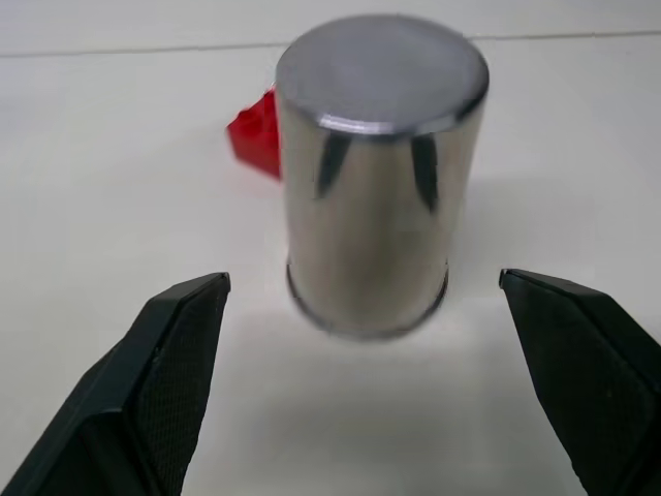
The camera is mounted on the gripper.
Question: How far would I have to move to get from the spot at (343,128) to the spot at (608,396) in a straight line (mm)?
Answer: Best guess: 68 mm.

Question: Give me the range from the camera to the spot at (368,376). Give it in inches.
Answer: Roughly 5.0 in from the viewpoint.

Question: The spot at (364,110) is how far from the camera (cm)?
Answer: 8.8 cm.

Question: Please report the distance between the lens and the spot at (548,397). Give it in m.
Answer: It's about 0.080 m away.

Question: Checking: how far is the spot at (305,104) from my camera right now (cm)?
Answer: Depth: 9.0 cm.

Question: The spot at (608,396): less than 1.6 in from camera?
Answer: Nope.

